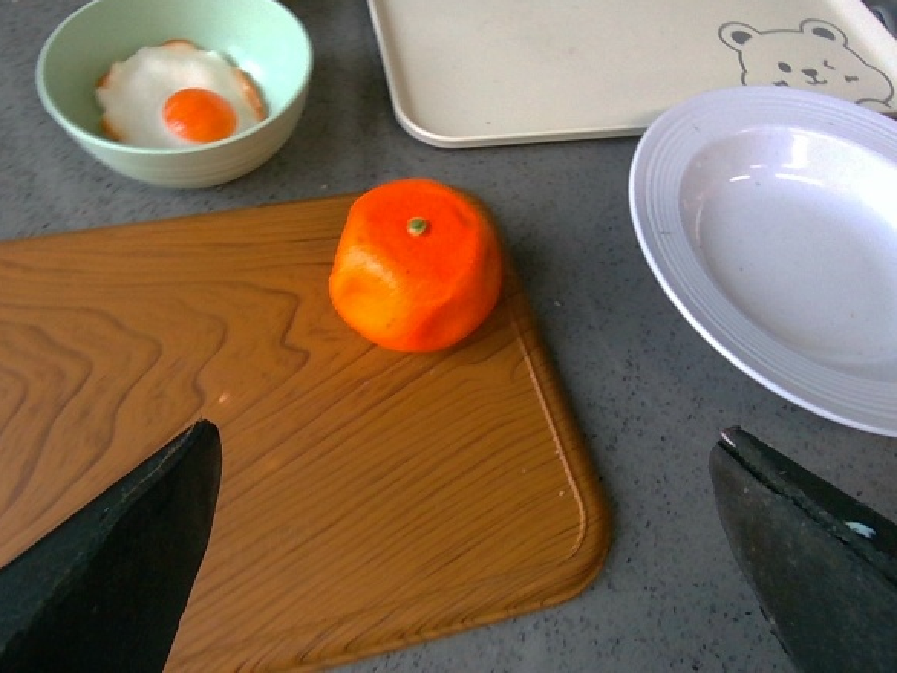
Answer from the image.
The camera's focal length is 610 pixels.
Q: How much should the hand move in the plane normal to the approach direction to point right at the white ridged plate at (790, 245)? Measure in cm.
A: To line the gripper up with the white ridged plate at (790, 245) in its own frame, it should move 20 centimeters right and 6 centimeters down.
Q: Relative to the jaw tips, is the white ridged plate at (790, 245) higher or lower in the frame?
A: The white ridged plate at (790, 245) is higher in the frame.
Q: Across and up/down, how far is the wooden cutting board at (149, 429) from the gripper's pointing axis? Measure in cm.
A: Move the gripper 11 centimeters left and 9 centimeters down.
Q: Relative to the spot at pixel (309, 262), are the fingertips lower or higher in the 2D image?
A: The fingertips are lower in the 2D image.
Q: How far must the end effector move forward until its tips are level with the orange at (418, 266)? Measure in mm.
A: 133 millimeters forward.
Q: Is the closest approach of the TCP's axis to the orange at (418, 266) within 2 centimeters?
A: no
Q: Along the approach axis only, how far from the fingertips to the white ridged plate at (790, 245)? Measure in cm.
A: Approximately 23 centimeters.
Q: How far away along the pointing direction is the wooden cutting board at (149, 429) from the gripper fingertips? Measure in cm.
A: 11 centimeters forward.
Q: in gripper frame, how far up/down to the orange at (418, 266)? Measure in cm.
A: For the arm to point straight at the orange at (418, 266), its up/down shift in gripper coordinates is 3 centimeters down.
